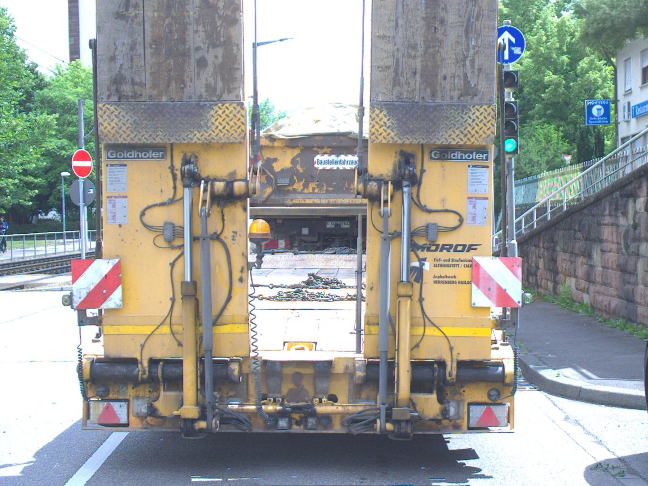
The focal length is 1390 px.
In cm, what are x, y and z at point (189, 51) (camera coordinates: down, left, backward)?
(-104, 73, -755)

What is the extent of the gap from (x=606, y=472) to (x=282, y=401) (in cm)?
197

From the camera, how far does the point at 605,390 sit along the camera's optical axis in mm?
11065

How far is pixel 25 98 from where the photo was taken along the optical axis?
62355 millimetres

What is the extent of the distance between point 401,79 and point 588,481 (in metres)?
2.53

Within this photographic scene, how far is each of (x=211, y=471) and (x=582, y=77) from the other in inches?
2732

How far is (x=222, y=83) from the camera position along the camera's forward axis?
7535 millimetres

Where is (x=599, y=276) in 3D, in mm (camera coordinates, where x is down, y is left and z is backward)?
(425, -3490, -17591)

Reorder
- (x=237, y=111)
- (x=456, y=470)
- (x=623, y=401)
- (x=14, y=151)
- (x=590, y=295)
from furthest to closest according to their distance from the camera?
(x=14, y=151) → (x=590, y=295) → (x=623, y=401) → (x=456, y=470) → (x=237, y=111)

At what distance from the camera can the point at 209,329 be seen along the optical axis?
769 centimetres

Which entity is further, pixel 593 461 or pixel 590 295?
pixel 590 295

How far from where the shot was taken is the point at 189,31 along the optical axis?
24.8ft

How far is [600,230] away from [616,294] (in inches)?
44.9

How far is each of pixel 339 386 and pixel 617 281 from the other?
30.2 ft

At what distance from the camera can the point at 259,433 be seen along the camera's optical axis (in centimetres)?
794

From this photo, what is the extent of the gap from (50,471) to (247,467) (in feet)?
3.87

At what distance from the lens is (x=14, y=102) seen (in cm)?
5894

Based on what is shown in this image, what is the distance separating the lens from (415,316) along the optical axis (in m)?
7.66

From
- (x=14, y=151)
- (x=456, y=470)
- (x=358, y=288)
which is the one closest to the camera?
(x=456, y=470)

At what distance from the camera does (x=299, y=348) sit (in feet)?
27.1

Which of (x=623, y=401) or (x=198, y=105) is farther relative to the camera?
(x=623, y=401)

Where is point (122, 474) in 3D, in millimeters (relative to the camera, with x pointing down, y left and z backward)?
(1351, 1187, -8183)

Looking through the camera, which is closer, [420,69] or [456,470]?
[420,69]
